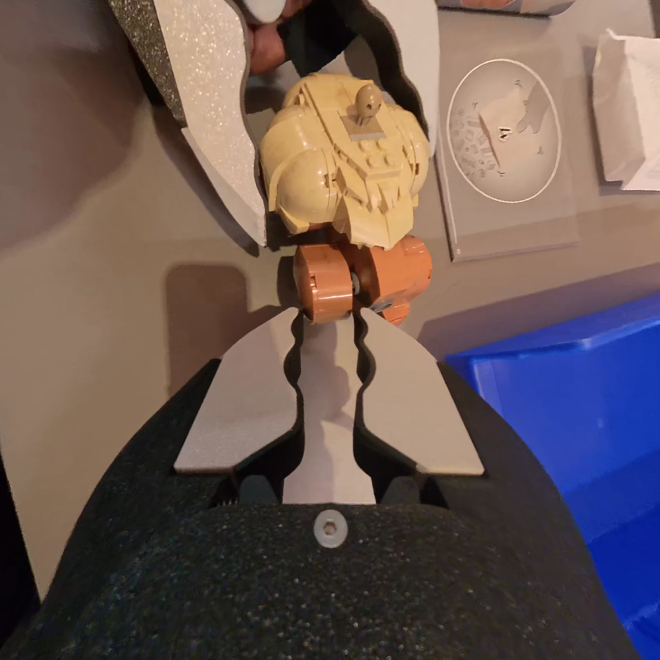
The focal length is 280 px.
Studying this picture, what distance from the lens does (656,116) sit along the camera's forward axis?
8.96 inches

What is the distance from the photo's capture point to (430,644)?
0.125ft

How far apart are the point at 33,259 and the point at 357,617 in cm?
22.4

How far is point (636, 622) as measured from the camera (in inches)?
7.19

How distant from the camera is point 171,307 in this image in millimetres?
176

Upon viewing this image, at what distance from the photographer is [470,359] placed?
0.534ft

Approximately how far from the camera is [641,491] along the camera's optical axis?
25.3 cm

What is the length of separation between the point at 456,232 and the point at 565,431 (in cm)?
19.0

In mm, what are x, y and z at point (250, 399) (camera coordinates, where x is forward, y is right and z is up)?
(80, -22, -19)

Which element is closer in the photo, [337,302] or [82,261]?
[337,302]

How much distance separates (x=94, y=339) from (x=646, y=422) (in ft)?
1.446

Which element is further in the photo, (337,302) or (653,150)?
(653,150)

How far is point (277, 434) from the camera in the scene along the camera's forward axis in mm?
70

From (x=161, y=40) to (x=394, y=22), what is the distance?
8.7cm

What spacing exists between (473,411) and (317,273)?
0.263 feet

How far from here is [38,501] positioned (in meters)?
0.158

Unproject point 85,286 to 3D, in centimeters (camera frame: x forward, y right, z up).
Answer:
(16.6, -14.2, 2.5)

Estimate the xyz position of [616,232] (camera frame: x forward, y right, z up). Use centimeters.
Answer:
(25.6, 25.8, 8.8)

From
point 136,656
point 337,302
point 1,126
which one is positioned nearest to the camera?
point 136,656

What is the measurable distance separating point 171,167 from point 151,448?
0.180 m

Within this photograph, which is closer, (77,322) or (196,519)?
(196,519)

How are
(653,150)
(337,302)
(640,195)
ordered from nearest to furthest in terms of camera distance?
(337,302)
(653,150)
(640,195)

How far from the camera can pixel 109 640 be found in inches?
1.48
